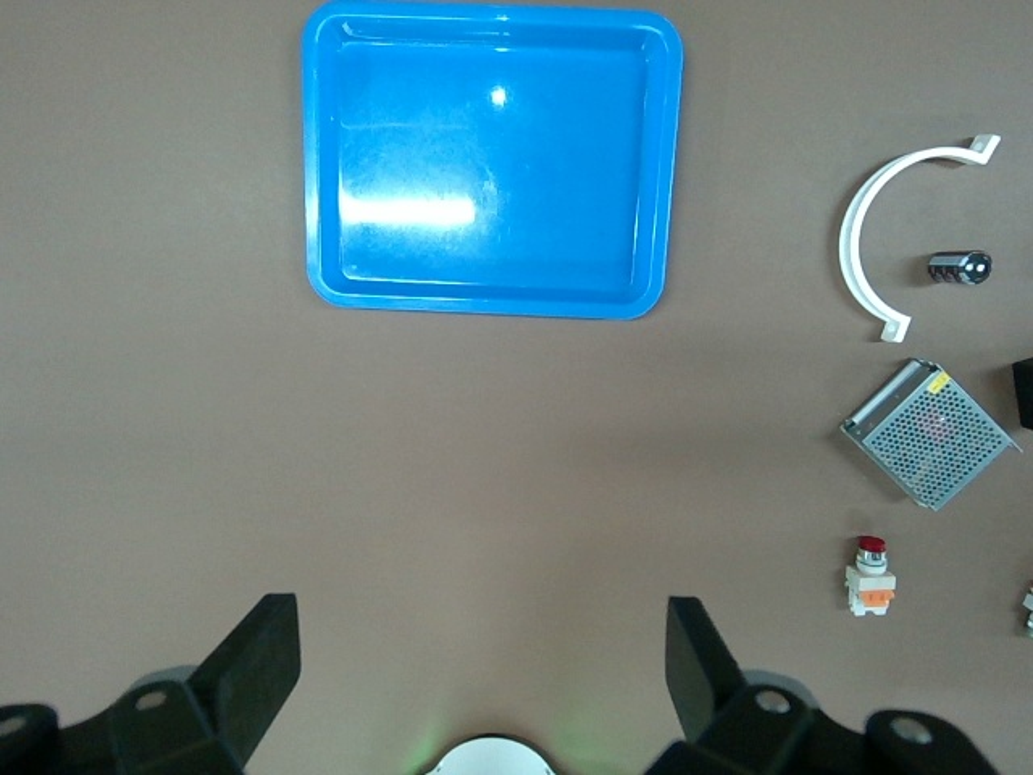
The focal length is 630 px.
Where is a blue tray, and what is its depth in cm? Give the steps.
Location: (489, 144)
Edges: (305, 152), (673, 167)
Span in pixels = √((673 - 305)² + (167 - 152)²) = 368 px
True span ≈ 33.3 cm
Depth = focal length · true span / span in pixels = 630 · 33.3 / 368 = 57.0 cm
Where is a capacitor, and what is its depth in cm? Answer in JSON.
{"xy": [966, 267], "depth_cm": 55.6}
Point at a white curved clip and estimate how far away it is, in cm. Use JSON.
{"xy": [977, 154], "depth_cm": 56.0}
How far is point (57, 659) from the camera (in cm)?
70.5
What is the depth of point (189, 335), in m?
0.625
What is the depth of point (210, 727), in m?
0.097
